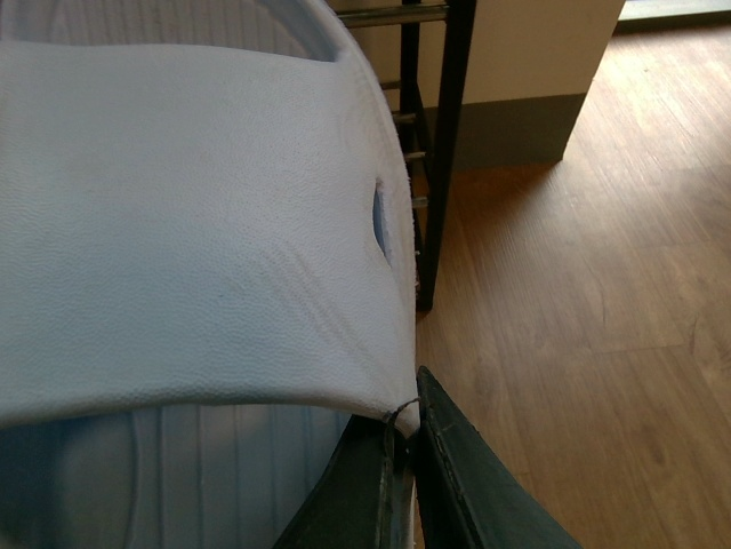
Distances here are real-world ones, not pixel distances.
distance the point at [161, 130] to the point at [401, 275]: 5.2 cm.
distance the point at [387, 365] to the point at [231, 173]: 4.2 cm.
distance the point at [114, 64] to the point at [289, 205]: 4.9 cm.
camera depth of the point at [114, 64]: 8.8 cm.
